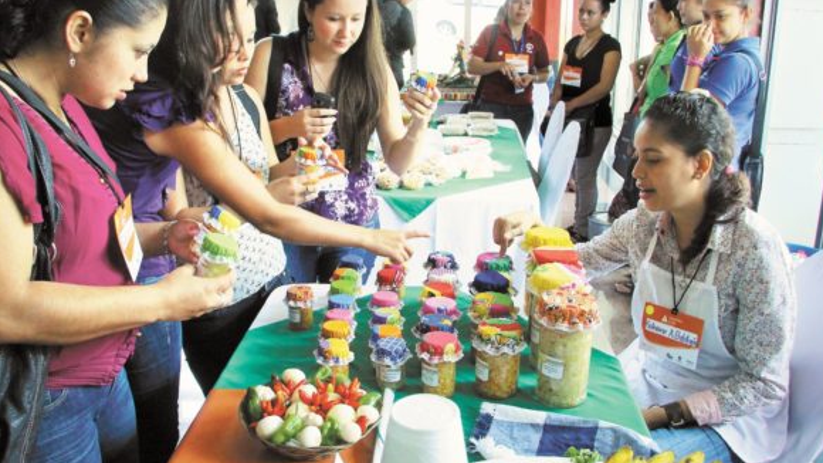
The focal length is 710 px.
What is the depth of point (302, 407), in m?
1.23
